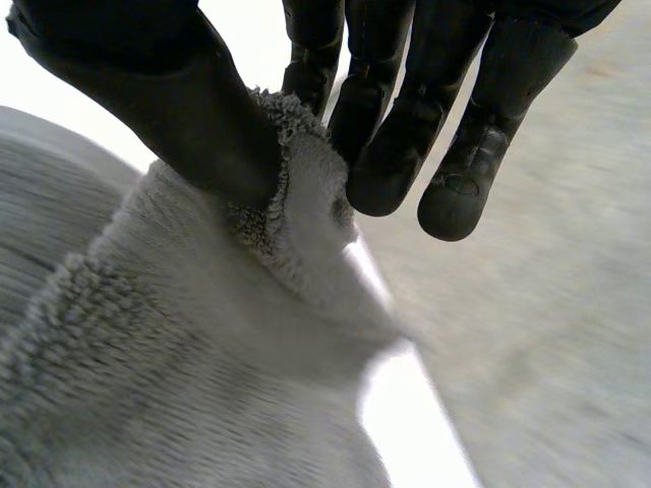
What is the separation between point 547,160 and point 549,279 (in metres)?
0.164

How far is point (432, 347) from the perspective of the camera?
54.1cm

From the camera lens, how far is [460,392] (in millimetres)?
503

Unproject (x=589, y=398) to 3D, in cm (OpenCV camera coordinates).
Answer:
(28.9, 17.0, 42.9)

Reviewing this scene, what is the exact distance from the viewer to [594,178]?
0.495 m

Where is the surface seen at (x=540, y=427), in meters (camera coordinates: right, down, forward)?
(0.245, 0.209, 0.445)

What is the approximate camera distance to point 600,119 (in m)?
0.513

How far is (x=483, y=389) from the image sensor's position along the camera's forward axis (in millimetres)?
490

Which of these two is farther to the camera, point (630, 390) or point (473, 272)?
point (473, 272)

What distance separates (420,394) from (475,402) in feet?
0.250

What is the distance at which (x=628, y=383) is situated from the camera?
0.415 meters

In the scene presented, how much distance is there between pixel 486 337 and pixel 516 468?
5.79 inches

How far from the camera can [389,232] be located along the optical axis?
0.640 m

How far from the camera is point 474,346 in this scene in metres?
0.512

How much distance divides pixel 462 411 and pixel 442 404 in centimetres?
2.5

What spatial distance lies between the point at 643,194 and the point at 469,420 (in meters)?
0.336

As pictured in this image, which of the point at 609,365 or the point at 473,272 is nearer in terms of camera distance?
the point at 609,365

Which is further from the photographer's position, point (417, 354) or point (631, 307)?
point (417, 354)

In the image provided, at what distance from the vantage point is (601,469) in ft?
1.329

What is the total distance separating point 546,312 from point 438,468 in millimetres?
224

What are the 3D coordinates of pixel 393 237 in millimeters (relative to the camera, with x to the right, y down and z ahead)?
(112, -5, 633)
